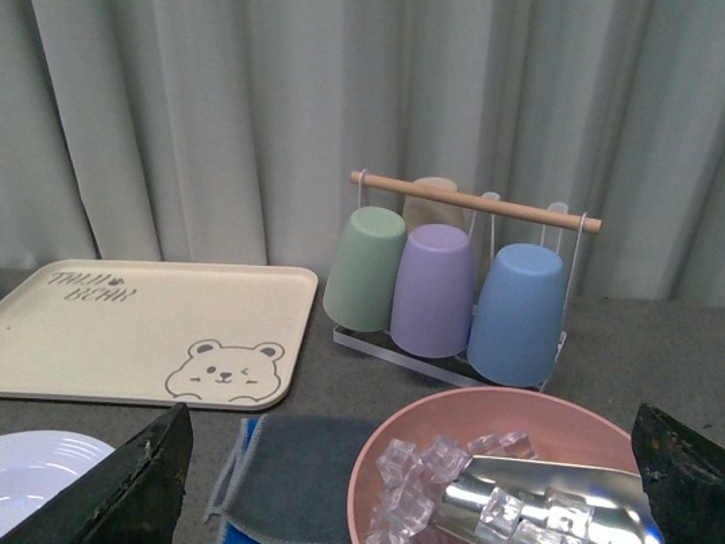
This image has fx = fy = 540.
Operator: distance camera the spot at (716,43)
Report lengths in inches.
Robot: roughly 22.1 in
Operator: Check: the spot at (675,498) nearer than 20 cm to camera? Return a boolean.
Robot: true
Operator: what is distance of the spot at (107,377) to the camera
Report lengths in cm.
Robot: roughly 54.2 cm
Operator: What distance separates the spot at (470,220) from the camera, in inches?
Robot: roughly 22.4 in
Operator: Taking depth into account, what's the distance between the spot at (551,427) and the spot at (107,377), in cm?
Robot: roughly 42.9 cm
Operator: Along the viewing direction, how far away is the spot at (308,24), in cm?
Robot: roughly 57.2 cm
